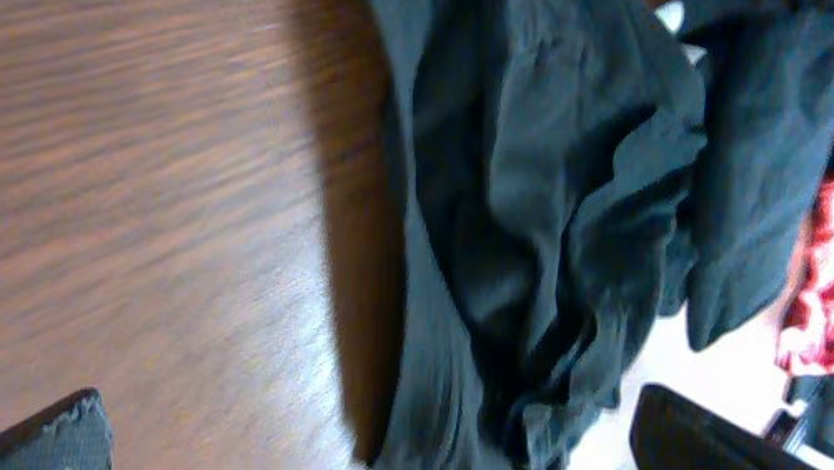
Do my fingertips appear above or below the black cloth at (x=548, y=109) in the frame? In the frame, the fingertips are below the black cloth at (x=548, y=109).
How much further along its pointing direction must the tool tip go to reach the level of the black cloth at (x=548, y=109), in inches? Roughly 5.5 inches.
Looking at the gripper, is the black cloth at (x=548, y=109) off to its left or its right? Hmm, right.
